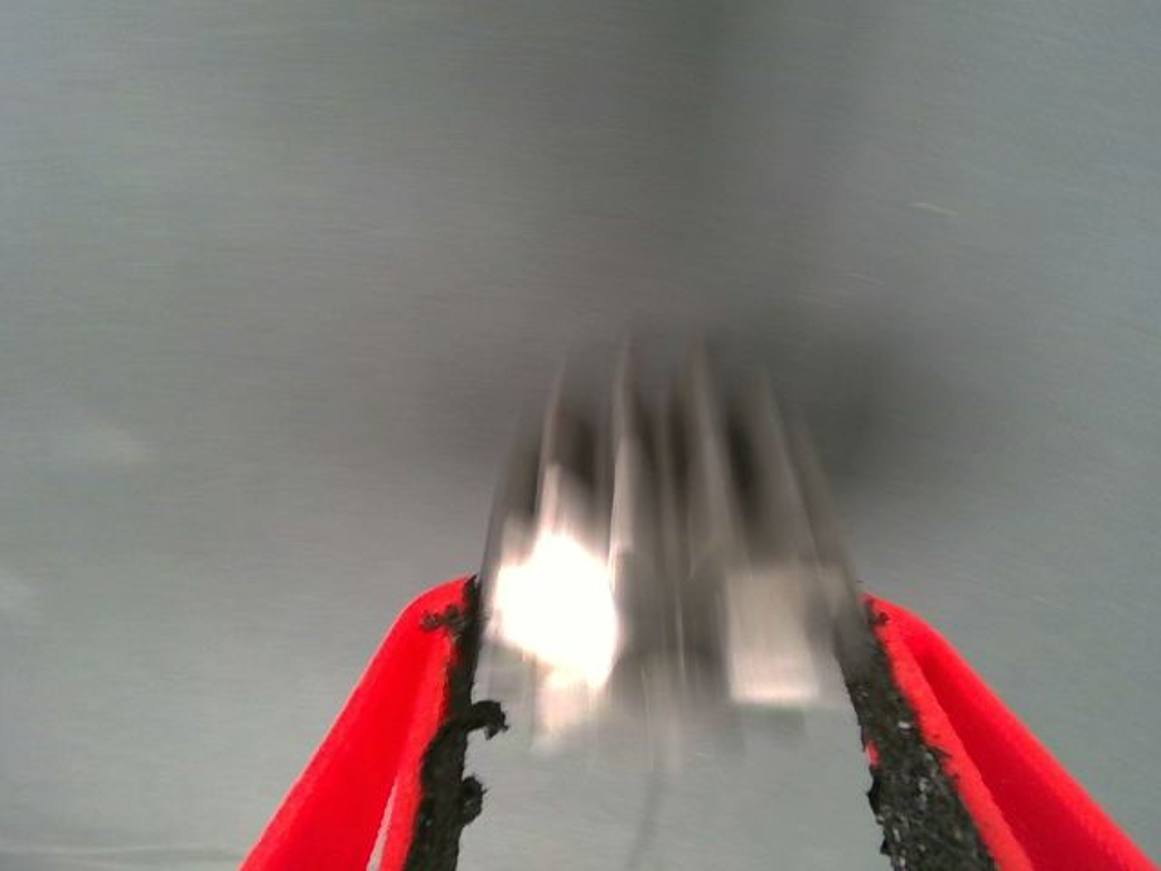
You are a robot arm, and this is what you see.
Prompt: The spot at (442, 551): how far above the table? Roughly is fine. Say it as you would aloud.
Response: Zero inches.

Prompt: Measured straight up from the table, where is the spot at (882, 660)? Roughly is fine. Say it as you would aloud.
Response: Three inches.

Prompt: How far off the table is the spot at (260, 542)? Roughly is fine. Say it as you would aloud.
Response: Zero inches.

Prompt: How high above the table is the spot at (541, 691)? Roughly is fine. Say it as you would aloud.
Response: Three inches.

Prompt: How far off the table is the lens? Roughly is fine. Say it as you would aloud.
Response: Five inches.

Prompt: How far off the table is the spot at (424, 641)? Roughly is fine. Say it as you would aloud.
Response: Three inches.

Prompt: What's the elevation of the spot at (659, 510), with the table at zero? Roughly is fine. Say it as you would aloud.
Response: Two inches.

